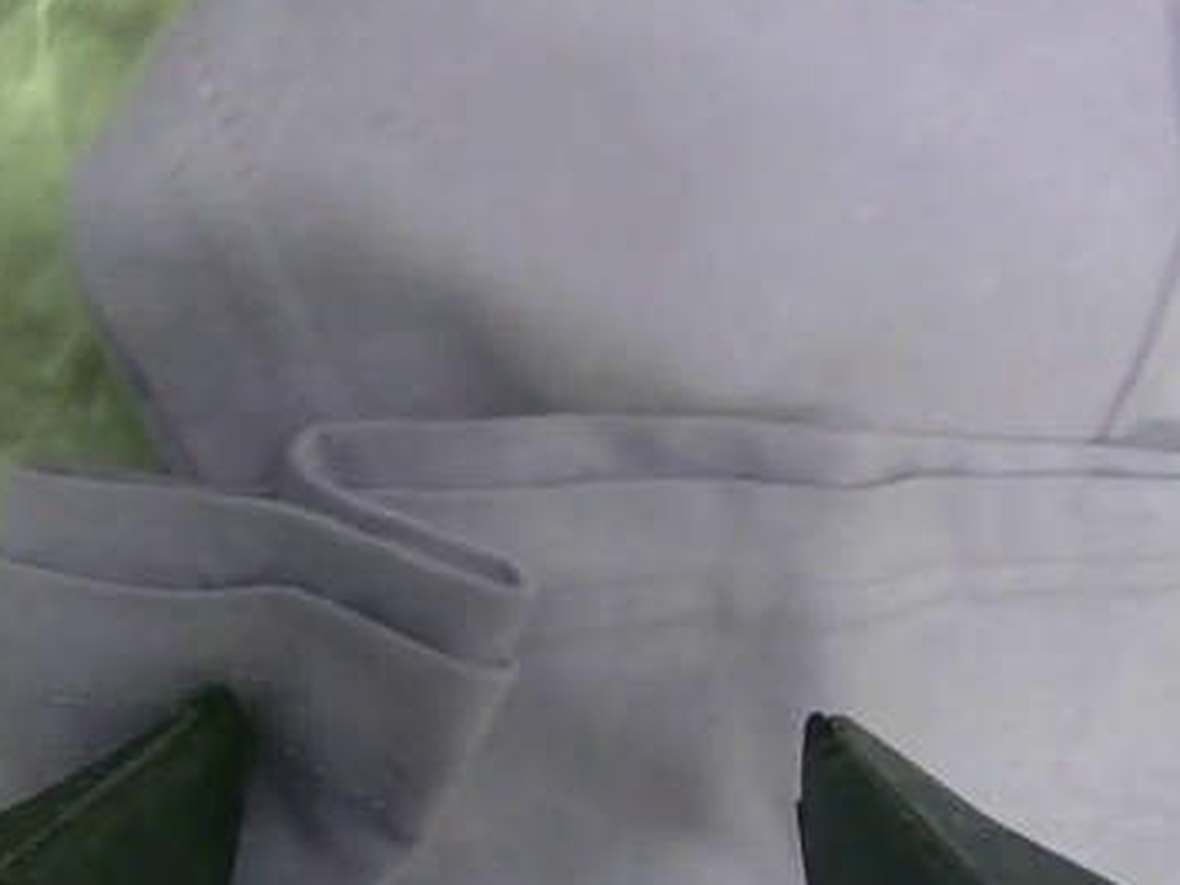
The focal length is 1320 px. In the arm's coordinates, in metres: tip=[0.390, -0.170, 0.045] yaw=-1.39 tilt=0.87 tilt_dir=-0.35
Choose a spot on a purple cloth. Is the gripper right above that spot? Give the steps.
Purple cloth: pixel (725, 253)
Where the gripper would land: (500, 729)
Offset right in the picture ~ 0.040 m
Offset up in the picture ~ 0.057 m
Picture right, in the arm's axes = (cos(yaw), sin(yaw)) = (cos(-1.39), sin(-1.39)) = (0.180, -0.984)
Picture up, in the arm's axes = (-sin(yaw), cos(yaw)) = (0.984, 0.180)
Move = offset right * picture right + offset up * picture up = 0.040 * (0.180, -0.984) + 0.057 * (0.984, 0.180) = (0.063, -0.029) m
Goal = tip + move = (0.390, -0.170) + (0.063, -0.029) = (0.453, -0.199) m
Distance to move = sqrt(0.063**2 + (-0.029)**2) = 0.069 m
Lined up (within 0.02 m)? 0.069 >= 0.02, so no
